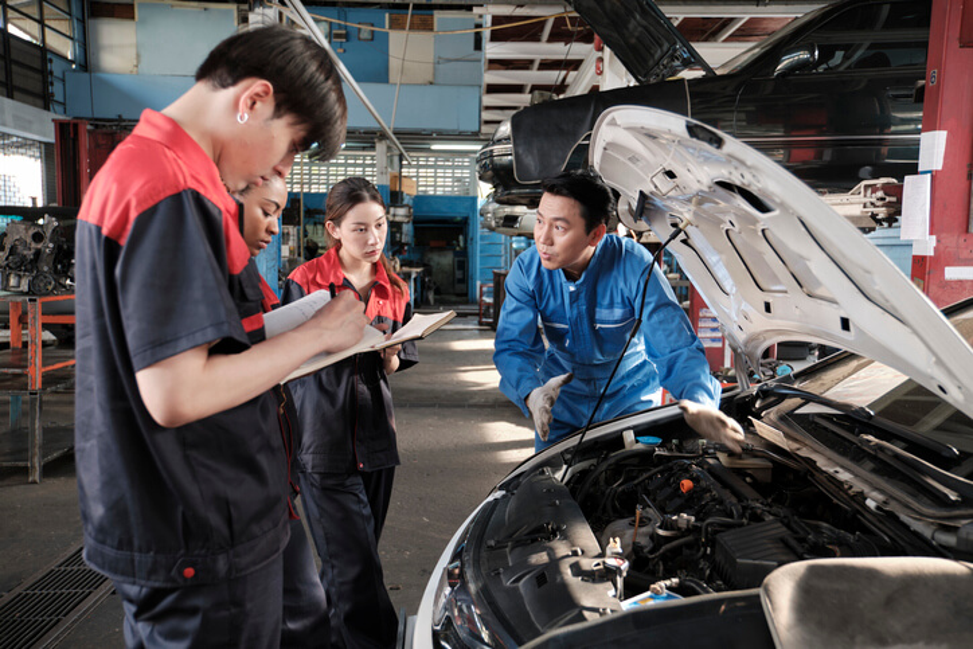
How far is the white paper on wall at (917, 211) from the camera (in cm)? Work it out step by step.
Endpoints: (916, 174), (914, 241)
Real span ≈ 33.7 cm
Apparent span = √((916 − 914)² + (241 − 174)²) = 67 px
Focal length ≈ 620 px
Distance = focal length × real span / apparent span = 620 × 33.7 / 67 = 311.9 cm
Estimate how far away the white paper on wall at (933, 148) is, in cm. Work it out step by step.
Endpoints: (933, 130), (931, 171)
Real span ≈ 20.4 cm
Apparent span = √((933 − 931)² + (171 − 130)²) = 41 px
Distance = focal length × real span / apparent span = 620 × 20.4 / 41 = 308.5 cm
